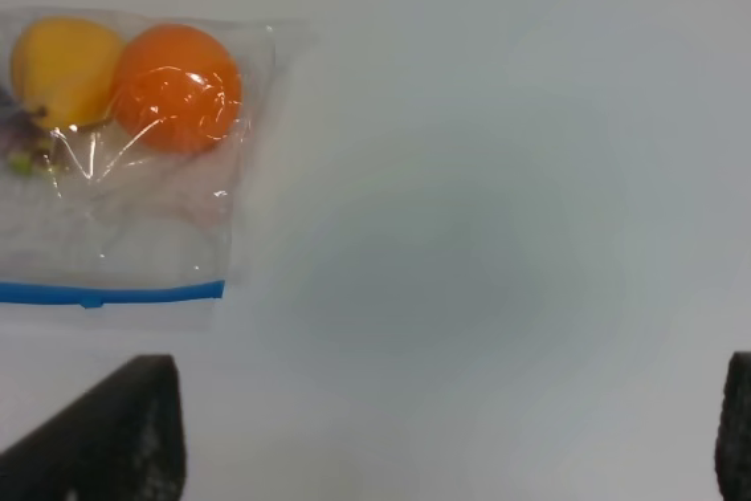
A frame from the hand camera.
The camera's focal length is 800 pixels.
- Zoomed in at the bottom of this image and scrolling up, which of the blue strip or the round orange fruit at (x=178, y=81) comes into view first?
- the blue strip
- From the camera's view, would pushing the round orange fruit at (x=178, y=81) on its left side make it slide toward the yellow fruit at (x=62, y=56)?
- no
- Is the claim 'the blue strip is not on the left side of the photo' correct?
- no
- After swapping the round orange fruit at (x=178, y=81) with the yellow fruit at (x=62, y=56), is the yellow fruit at (x=62, y=56) on the left or right side of the round orange fruit at (x=178, y=81), as seen by the camera?
- right
- If you swept your eyes up from the bottom edge of the picture, which of the round orange fruit at (x=178, y=81) or the blue strip would you come to first?
- the blue strip
